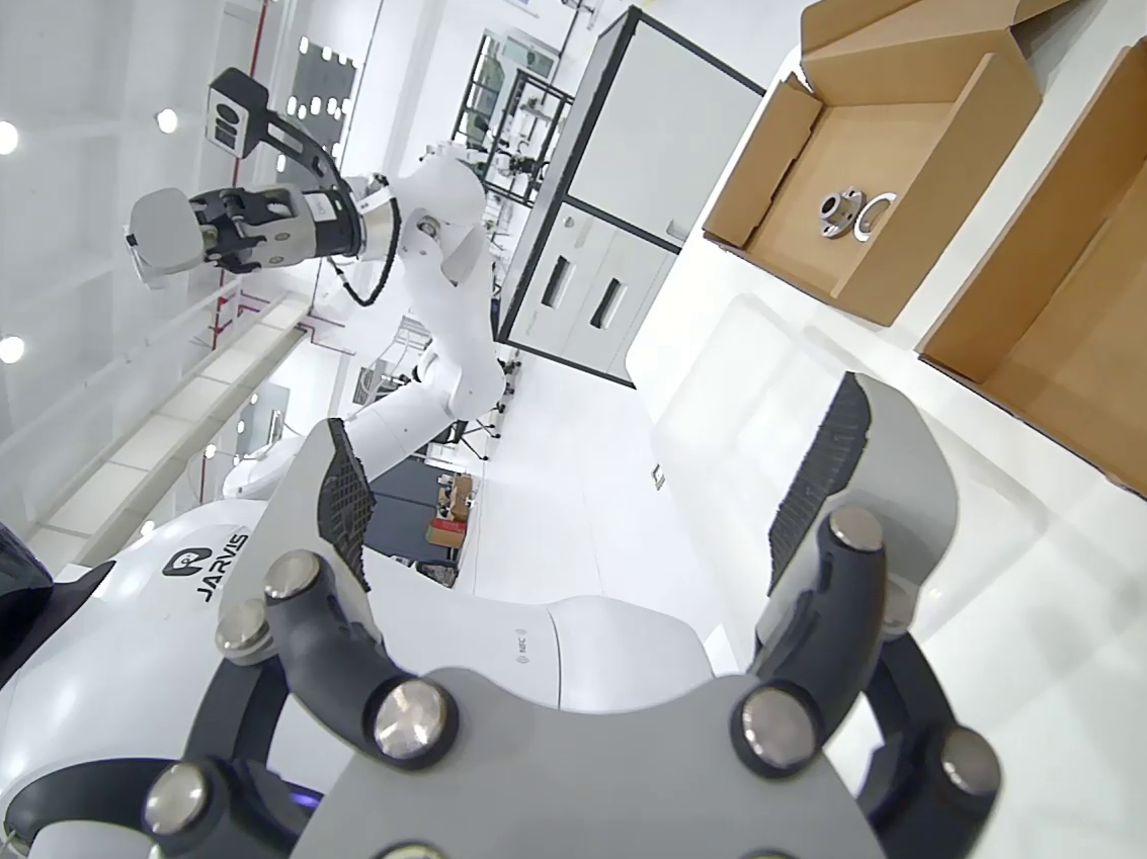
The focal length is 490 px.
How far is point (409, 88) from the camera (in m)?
5.37
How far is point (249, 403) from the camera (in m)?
5.75
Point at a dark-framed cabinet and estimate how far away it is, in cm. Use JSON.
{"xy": [603, 209], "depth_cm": 107.5}
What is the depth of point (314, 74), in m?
5.21
